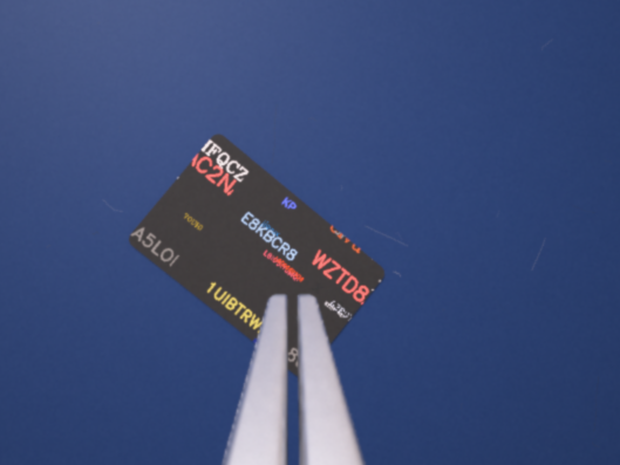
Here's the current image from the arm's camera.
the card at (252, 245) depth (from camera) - 200 mm.
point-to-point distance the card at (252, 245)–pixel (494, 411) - 119 mm.
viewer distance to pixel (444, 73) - 209 mm.
